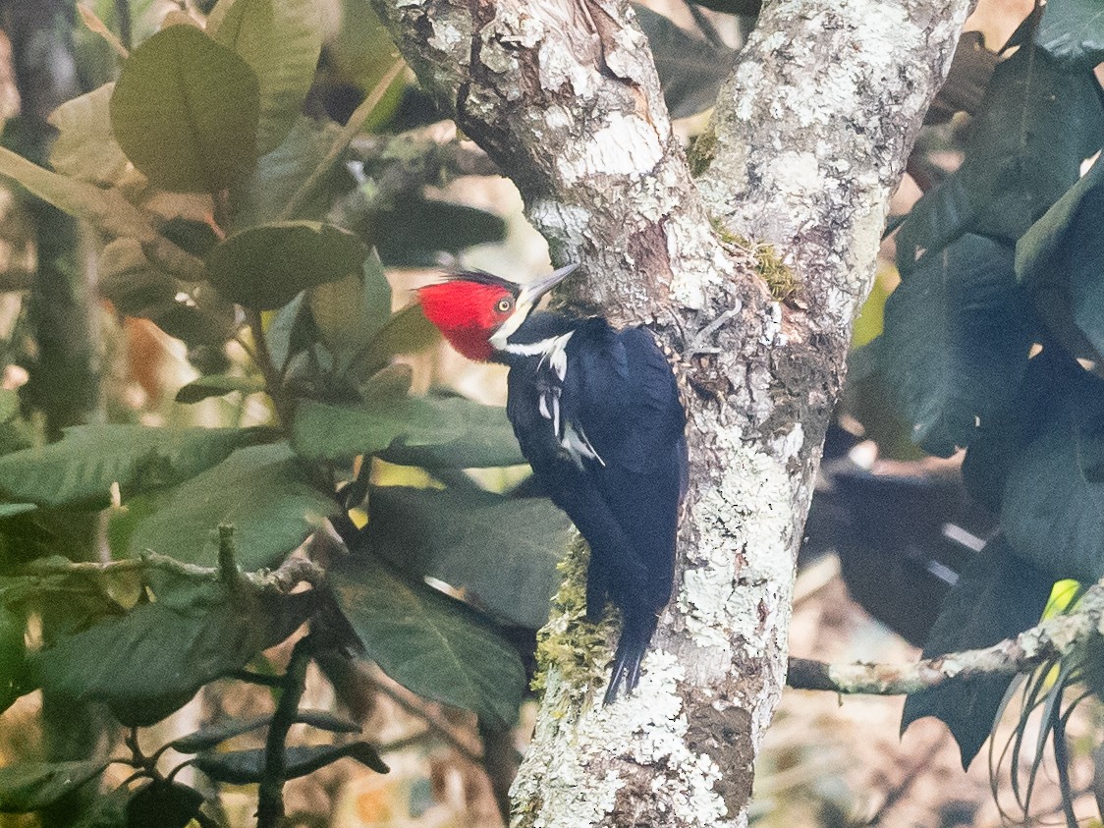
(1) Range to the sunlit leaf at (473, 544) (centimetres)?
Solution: About 92.9 centimetres
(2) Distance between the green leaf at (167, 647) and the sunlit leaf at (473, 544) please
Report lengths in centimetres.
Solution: About 20.5 centimetres
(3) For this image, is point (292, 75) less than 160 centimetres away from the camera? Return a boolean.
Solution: True
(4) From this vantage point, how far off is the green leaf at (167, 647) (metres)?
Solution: About 0.879 metres
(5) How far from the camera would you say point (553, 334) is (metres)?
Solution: About 0.831 metres
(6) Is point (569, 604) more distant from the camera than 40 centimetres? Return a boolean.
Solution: True
